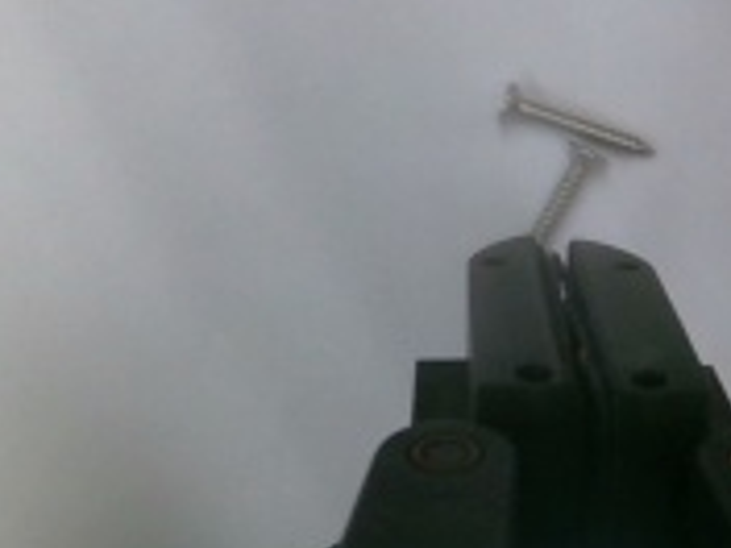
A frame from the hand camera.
How far back from the lens is point (542, 64)? Roughly is fine. Don't use digits.
Fourteen centimetres.

distance camera point (68, 475)
Roughly is fine. Don't use digits.
Seventeen centimetres.

Of point (683, 97) and point (504, 367), which has the smaller depth?
Point (504, 367).

closer to camera: point (496, 251) or point (458, 143)?
Point (496, 251).

Has point (155, 263) got more than 9 centimetres of space between it and the camera? (yes/no)
Yes.

